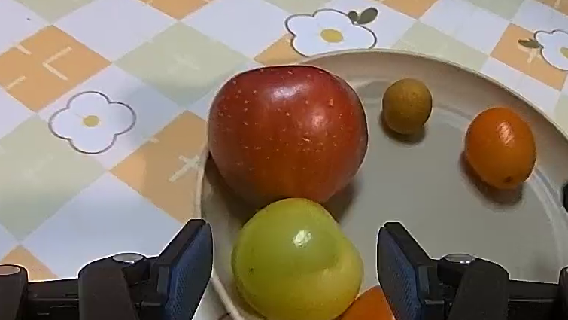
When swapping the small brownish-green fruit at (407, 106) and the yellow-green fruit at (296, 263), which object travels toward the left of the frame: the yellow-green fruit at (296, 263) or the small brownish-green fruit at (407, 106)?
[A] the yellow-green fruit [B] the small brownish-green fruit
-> B
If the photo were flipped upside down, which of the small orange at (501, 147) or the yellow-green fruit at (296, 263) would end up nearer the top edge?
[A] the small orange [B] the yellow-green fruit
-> B
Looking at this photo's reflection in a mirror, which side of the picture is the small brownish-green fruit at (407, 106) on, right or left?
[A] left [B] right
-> A
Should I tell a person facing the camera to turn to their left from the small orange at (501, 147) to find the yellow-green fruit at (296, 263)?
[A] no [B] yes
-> A
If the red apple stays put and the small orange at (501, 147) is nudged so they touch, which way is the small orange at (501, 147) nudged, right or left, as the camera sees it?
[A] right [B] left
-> B
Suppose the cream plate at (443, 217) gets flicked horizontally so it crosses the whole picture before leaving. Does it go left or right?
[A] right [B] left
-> B
